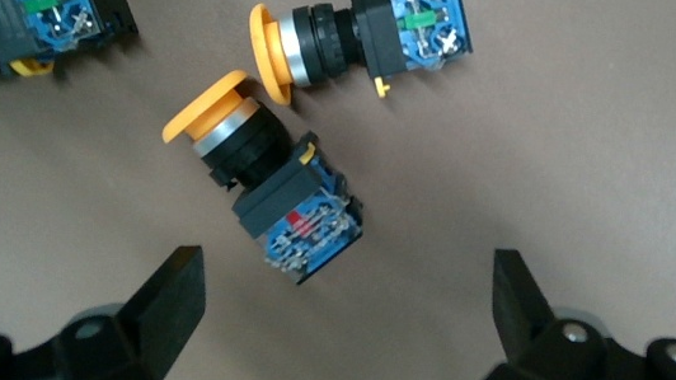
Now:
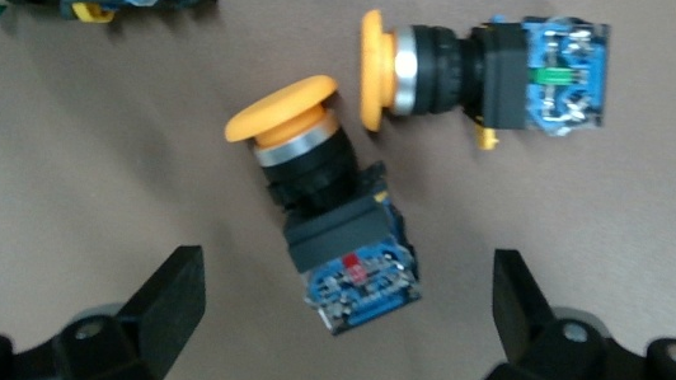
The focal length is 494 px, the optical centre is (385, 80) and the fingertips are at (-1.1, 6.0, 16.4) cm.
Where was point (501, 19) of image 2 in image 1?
out of view
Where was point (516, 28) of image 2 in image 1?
out of view
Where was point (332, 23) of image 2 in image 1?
[238, 25]
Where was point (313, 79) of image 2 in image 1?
[227, 75]
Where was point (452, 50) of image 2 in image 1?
[328, 20]
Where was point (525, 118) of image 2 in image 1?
[405, 61]
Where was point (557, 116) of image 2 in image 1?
[433, 52]
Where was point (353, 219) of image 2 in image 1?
[286, 182]
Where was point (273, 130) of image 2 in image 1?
[198, 124]
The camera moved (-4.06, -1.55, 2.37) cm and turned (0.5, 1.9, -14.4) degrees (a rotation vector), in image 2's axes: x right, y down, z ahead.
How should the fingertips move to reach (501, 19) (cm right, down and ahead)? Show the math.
In image 1: out of view, so can't triangulate
Depth ≈ 15.7 cm
Right of the camera = (x - centre x) · depth / focal length = (501 - 385) · 15.7 / 494 = 3.7 cm
Down from the camera = (y - centre y) · depth / focal length = (19 - 80) · 15.7 / 494 = -1.9 cm
From the fingertips = (right, down, depth) - fingertips = (3.7, -1.9, 15.7) - (-1.1, 6.0, 16.4) = (4.8, -7.9, -0.7) cm
If I closed now, would that point be between the fingertips? no
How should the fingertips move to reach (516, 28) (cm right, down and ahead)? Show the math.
In image 1: out of view, so can't triangulate
Depth ≈ 15.2 cm
Right of the camera = (x - centre x) · depth / focal length = (516 - 385) · 15.2 / 494 = 4.0 cm
Down from the camera = (y - centre y) · depth / focal length = (28 - 80) · 15.2 / 494 = -1.6 cm
From the fingertips = (right, down, depth) - fingertips = (4.0, -1.6, 15.2) - (-1.1, 6.0, 16.4) = (5.1, -7.6, -1.2) cm
If I closed now, would that point be between the fingertips? no
